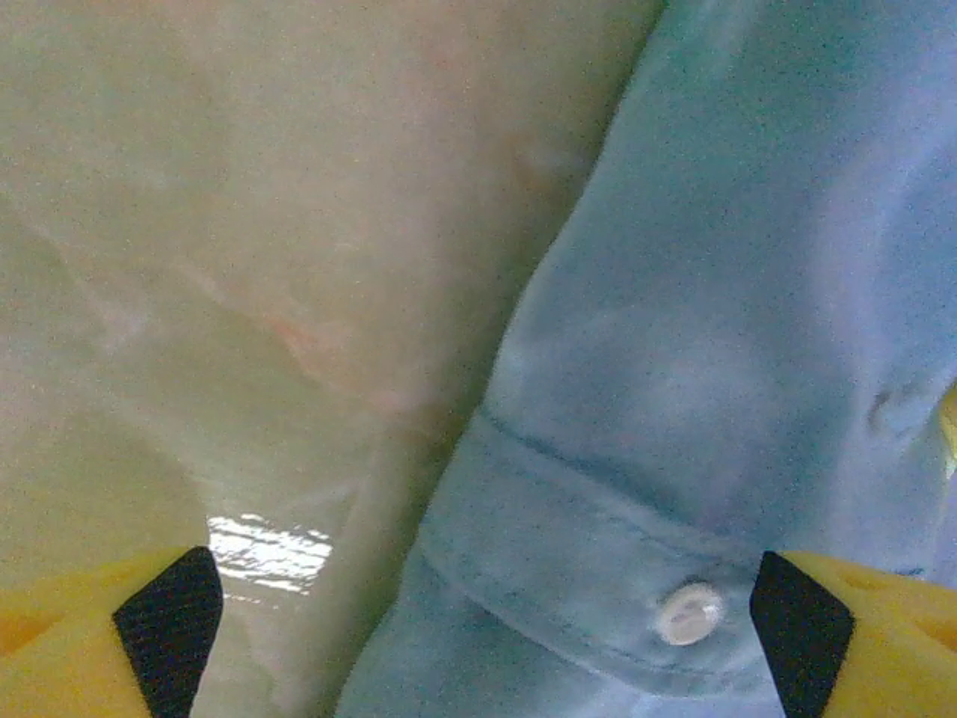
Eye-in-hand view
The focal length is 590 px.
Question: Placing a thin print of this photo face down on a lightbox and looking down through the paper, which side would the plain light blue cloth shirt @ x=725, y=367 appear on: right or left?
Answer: Left.

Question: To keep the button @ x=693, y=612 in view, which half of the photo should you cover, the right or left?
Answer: Left.

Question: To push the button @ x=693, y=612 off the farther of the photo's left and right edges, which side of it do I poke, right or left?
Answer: Right.

